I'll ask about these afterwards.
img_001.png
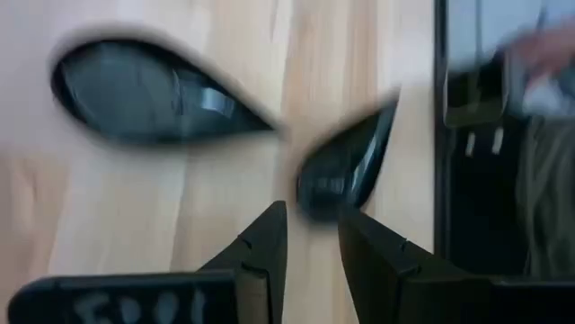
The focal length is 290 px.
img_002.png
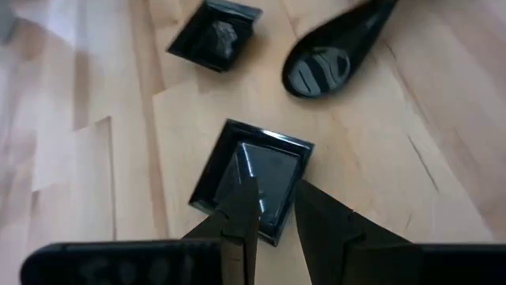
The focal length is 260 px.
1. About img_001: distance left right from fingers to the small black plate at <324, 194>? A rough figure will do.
Right by 1 centimetre
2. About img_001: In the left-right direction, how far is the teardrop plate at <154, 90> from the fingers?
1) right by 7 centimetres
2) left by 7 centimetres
2
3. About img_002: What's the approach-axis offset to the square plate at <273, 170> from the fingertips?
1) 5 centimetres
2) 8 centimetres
1
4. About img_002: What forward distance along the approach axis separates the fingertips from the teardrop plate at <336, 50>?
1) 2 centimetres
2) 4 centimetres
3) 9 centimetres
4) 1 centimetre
3
